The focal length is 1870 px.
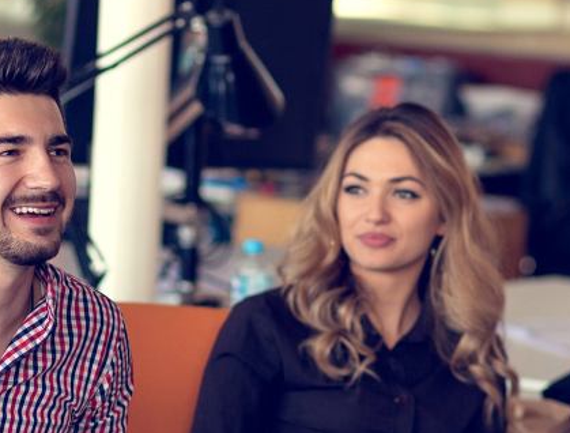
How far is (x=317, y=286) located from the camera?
124 inches

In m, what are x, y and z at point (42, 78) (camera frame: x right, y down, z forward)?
(-0.35, -0.20, 2.69)

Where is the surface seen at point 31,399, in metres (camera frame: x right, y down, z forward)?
(-0.35, 0.26, 2.60)

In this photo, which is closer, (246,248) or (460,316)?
(460,316)

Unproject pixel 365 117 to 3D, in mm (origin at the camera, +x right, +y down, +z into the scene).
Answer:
(141, -173, 3283)

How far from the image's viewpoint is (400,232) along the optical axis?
10.4 feet

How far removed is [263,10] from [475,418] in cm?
151

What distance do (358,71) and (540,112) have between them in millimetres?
836

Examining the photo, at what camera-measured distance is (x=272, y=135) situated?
4.34 m

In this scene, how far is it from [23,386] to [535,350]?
4.90 feet

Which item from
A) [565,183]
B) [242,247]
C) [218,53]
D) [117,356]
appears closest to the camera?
[117,356]

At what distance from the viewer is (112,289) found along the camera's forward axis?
149 inches

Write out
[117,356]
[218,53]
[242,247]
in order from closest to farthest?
[117,356]
[218,53]
[242,247]

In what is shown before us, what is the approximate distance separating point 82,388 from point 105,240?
1.14 meters

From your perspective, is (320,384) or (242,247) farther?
(242,247)

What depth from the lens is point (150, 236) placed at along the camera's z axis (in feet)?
12.4

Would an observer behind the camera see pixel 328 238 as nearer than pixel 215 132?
Yes

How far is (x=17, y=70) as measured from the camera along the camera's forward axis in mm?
2671

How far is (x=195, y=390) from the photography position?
3.07 meters

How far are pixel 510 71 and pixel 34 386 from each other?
22.5 feet

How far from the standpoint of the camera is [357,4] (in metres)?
10.1

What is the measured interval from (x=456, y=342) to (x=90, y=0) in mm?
1331

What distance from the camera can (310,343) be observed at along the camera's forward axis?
3.06m
